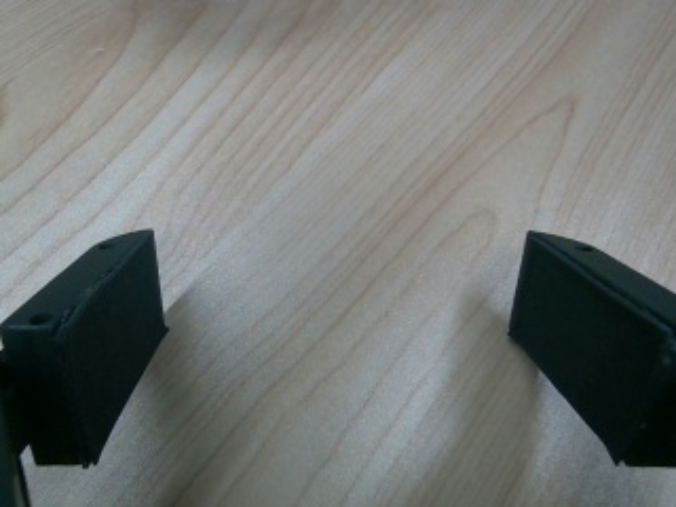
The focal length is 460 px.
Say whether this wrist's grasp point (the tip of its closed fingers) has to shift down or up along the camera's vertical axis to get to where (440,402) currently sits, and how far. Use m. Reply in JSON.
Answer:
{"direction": "down", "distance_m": 0.024}

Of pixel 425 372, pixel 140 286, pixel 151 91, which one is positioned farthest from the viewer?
pixel 151 91

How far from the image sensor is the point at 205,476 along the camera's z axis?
87 millimetres

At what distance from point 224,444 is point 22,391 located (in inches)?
1.66

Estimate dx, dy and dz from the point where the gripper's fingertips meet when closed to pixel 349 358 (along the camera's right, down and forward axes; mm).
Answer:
(2, 15, -14)

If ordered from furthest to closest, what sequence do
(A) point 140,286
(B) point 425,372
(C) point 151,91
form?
(C) point 151,91 → (B) point 425,372 → (A) point 140,286

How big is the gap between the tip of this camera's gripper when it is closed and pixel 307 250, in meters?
0.012

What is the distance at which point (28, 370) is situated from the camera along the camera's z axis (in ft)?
0.189

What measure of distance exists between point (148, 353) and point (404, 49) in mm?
116

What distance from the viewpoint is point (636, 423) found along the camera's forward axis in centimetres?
7.2

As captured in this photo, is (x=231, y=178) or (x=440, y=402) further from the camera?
(x=231, y=178)

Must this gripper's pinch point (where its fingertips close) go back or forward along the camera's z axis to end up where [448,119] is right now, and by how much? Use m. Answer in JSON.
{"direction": "forward", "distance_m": 0.019}

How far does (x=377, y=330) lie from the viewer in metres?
0.104

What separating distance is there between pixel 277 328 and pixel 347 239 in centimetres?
2.8

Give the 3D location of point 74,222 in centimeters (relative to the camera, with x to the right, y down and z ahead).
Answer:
(-6.6, -0.8, 11.0)

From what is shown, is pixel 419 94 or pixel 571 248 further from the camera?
pixel 419 94

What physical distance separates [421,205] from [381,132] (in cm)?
2.6

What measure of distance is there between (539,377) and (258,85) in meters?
0.106

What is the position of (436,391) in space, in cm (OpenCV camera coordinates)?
(2.1, 2.9, 9.9)

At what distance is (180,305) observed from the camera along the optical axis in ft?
0.336

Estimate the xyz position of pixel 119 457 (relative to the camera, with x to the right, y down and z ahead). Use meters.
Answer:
(-0.043, 0.041, 0.087)

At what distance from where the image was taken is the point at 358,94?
0.442 feet

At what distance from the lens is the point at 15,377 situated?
0.190ft

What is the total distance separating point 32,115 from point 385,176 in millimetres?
101

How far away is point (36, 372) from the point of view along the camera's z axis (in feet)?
0.189

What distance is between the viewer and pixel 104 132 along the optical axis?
122mm

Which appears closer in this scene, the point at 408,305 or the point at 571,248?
the point at 571,248
